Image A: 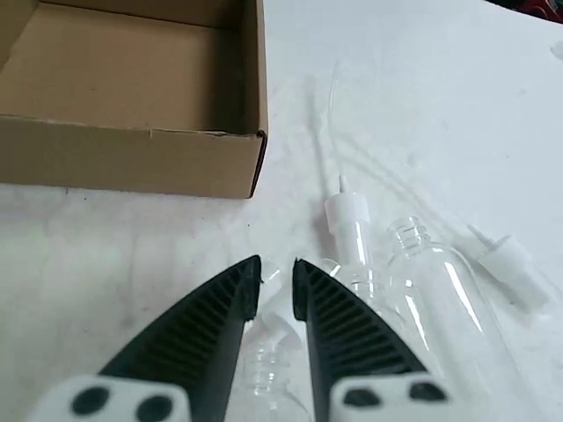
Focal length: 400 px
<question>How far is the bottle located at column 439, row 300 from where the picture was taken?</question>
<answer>Approximately 21 centimeters</answer>
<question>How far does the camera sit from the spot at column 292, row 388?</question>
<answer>Approximately 17 centimeters</answer>
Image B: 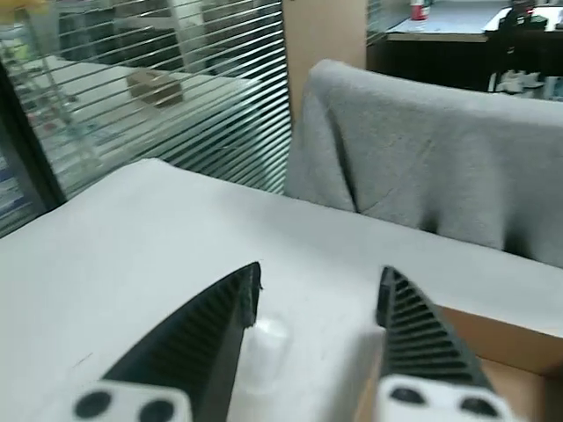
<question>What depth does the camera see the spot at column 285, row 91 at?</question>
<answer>Approximately 107 centimeters</answer>
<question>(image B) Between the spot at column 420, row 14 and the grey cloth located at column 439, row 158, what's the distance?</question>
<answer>Approximately 126 centimeters</answer>
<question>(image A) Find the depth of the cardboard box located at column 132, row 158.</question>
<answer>Approximately 18 centimeters</answer>
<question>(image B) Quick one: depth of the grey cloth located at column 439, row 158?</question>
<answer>Approximately 44 centimeters</answer>
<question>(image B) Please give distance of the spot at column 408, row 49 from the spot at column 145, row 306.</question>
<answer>Approximately 133 centimeters</answer>
